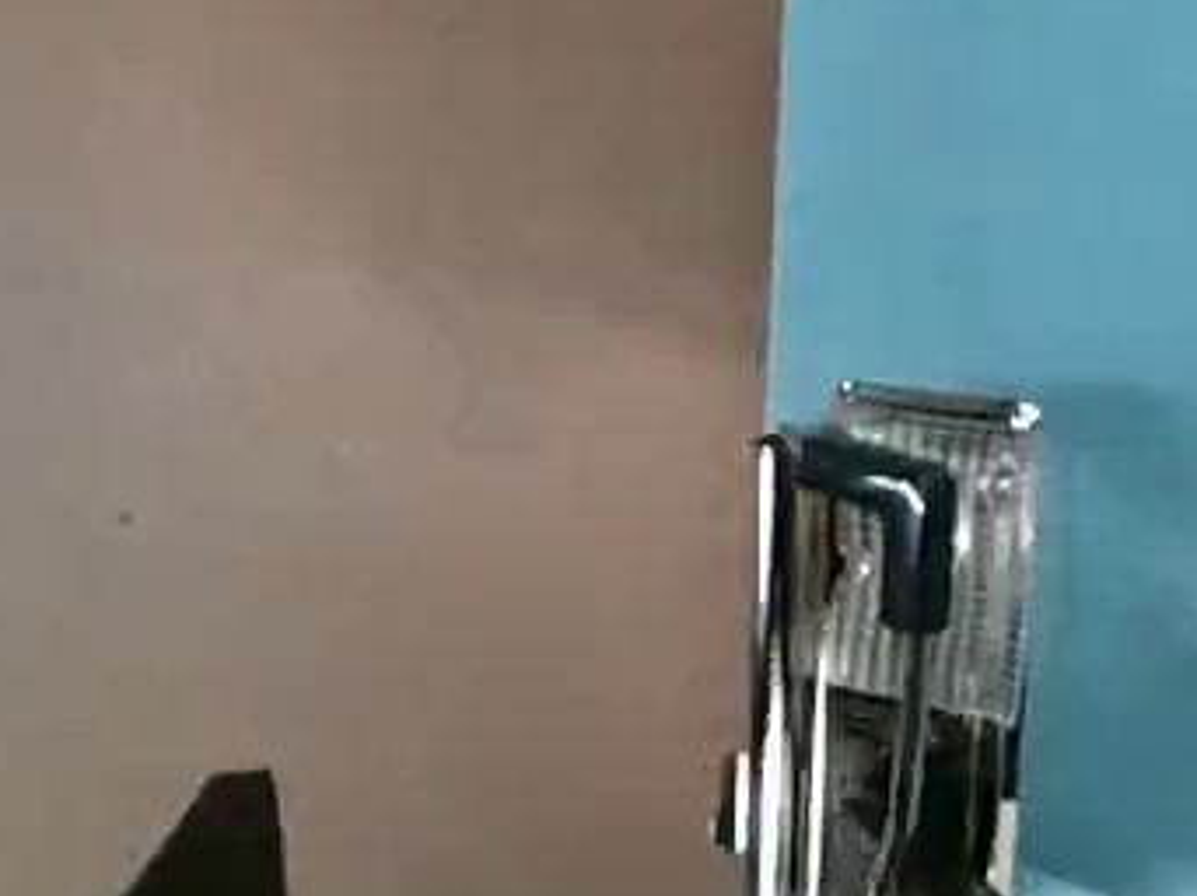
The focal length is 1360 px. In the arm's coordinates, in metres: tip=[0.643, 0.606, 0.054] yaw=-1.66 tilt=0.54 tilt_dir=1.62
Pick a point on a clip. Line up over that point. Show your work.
Clip: pixel (929, 530)
Spot straight below the gripper: (754, 661)
Error right in the picture ≈ 0.038 m
Error up in the picture ≈ 0.038 m
Picture right, in the arm's axes = (cos(yaw), sin(yaw)) = (cos(-1.66), sin(-1.66)) = (-0.089, -0.996)
Picture up, in the arm's axes = (-sin(yaw), cos(yaw)) = (0.996, -0.089)
Move = error right × picture right + error up × picture up = 0.038 × (-0.089, -0.996) + 0.038 × (0.996, -0.089) = (0.034, -0.041) m
Goal = tip + move = (0.643, 0.606) + (0.034, -0.041) = (0.677, 0.565) m
Distance to move = √(0.034² + (-0.041)²) = 0.053 m
Lined up to begin with (within 0.02 m)? 0.053 ≥ 0.02, so no
